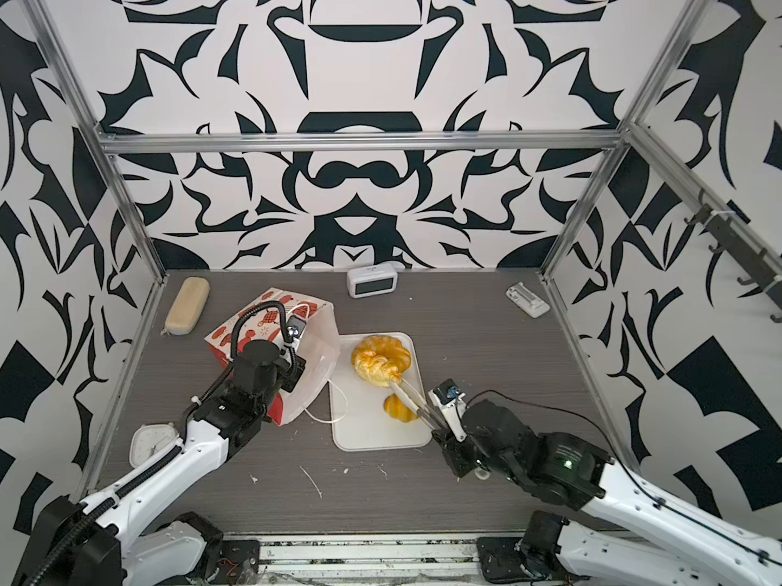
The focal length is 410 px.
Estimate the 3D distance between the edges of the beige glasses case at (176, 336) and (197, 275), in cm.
19.0
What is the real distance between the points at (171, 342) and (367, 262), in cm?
59.8
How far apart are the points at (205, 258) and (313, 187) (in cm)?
41.0
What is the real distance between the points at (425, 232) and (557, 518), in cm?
77.4
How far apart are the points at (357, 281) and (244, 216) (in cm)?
36.3
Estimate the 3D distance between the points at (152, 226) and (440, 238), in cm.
81.9
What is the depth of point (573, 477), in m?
0.491
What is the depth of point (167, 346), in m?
1.070
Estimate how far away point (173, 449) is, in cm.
51.0
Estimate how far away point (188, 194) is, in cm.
108.1
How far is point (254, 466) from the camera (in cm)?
87.1
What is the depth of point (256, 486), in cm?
84.5
